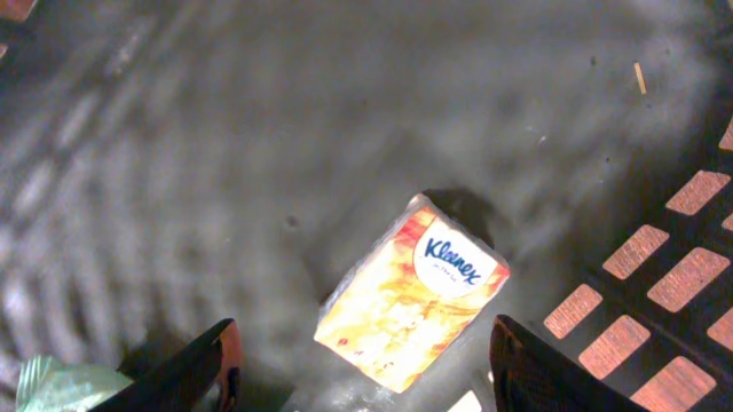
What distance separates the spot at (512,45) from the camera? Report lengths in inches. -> 6.1 in
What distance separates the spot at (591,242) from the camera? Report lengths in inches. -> 6.7 in
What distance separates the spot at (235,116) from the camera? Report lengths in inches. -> 6.1 in
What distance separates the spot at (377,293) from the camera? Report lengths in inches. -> 6.1 in
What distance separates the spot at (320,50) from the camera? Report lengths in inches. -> 5.9 in
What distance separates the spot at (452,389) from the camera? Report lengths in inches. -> 7.2 in
